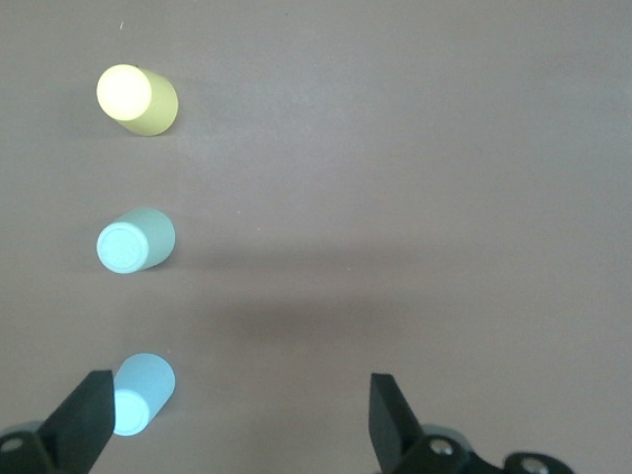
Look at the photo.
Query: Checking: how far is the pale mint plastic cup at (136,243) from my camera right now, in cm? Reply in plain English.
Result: The pale mint plastic cup at (136,243) appears at a camera distance of 46.1 cm.
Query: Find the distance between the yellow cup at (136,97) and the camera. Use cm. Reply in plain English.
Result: The yellow cup at (136,97) has a depth from the camera of 44.3 cm.
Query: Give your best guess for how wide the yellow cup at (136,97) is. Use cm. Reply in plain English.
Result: For the yellow cup at (136,97), the width is 6.2 cm.
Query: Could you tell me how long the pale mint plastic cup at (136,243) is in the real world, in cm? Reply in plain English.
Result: The estimated length of the pale mint plastic cup at (136,243) is 9.9 cm.
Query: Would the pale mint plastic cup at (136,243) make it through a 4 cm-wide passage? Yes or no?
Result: No
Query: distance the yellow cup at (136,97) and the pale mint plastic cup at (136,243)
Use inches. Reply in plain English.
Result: The estimated distance from the pale mint plastic cup at (136,243) to the yellow cup at (136,97) is 6.0 in.
